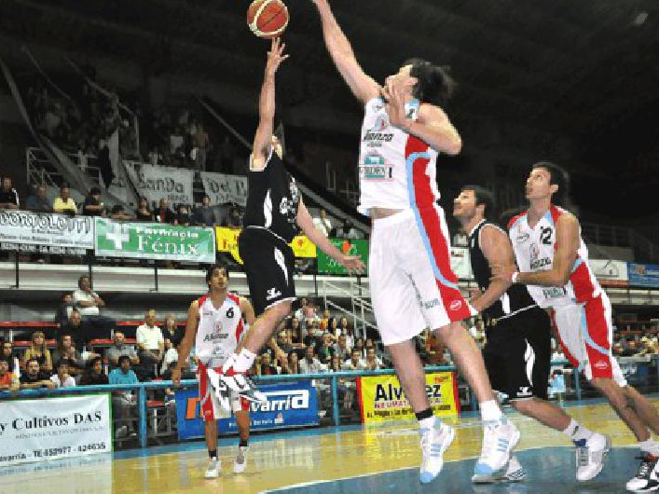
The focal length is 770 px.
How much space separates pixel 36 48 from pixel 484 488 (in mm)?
21389

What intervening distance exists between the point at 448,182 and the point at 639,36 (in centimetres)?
913

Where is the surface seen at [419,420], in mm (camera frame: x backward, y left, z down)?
(-4397, -512, 985)

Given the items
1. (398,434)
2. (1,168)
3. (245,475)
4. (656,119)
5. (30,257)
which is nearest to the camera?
(245,475)

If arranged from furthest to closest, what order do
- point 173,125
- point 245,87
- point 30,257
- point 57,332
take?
point 245,87
point 173,125
point 30,257
point 57,332

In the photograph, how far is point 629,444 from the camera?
6905 millimetres

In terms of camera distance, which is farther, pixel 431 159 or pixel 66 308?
pixel 66 308

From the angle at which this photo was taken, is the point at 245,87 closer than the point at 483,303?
No

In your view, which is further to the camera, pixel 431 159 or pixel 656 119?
pixel 656 119

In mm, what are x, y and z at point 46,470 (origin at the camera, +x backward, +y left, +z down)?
(-8625, 3168, 2496)

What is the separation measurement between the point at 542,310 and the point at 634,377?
14784 millimetres

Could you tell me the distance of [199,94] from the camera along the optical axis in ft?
85.8

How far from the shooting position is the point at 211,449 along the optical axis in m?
7.39

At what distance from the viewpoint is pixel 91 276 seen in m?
15.4

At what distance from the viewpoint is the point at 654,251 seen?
119ft

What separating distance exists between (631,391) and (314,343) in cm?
1114

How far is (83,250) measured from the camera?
47.8ft

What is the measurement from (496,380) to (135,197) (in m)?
15.2

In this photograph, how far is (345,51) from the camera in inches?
182

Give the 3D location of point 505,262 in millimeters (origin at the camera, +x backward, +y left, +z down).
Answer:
(-5360, -1215, 106)

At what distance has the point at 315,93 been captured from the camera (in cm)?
2817

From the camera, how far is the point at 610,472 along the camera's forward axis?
5098mm

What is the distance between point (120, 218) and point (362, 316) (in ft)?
21.3
